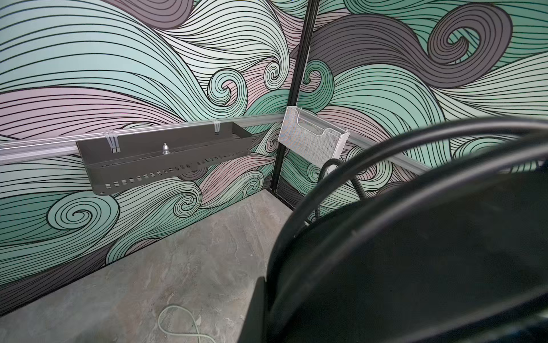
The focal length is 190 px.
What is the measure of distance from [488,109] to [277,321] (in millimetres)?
717

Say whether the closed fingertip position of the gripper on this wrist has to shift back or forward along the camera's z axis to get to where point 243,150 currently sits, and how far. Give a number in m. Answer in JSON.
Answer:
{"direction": "forward", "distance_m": 0.507}

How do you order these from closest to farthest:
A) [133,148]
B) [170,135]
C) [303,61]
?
[133,148], [170,135], [303,61]

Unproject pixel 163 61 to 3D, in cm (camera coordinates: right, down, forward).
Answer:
(-26.7, -26.8, 48.1)

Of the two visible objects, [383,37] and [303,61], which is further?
[303,61]

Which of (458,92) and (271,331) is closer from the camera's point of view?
(271,331)

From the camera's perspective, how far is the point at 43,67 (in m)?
0.357

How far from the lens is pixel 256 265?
0.688 metres

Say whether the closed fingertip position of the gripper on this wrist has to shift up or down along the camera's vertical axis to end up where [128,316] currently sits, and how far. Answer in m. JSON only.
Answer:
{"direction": "down", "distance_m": 0.296}

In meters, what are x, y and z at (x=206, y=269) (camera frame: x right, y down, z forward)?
(-0.214, 0.291, 0.646)

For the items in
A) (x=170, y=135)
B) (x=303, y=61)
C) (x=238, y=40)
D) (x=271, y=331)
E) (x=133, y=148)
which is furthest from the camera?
(x=303, y=61)

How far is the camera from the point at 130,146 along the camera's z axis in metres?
0.481

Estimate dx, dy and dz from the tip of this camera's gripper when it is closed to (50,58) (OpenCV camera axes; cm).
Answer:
(-40.8, -25.7, 26.4)

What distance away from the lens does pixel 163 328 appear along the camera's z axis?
1.647 feet

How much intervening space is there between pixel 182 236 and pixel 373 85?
0.847m

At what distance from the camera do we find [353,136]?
718 millimetres

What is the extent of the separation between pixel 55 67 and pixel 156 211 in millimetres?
436

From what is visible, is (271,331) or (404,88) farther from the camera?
(404,88)

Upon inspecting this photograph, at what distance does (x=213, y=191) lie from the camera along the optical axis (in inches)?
32.28

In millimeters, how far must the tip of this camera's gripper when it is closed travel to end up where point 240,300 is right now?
585

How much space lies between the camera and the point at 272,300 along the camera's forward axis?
0.077 meters

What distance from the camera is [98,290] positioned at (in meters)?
0.544

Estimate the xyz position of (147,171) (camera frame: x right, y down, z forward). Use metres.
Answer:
(-0.269, -0.011, 0.421)

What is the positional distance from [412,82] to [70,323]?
1107mm

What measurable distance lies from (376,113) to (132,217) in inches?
34.51

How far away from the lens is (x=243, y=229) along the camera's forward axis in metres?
0.808

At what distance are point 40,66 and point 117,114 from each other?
134 mm
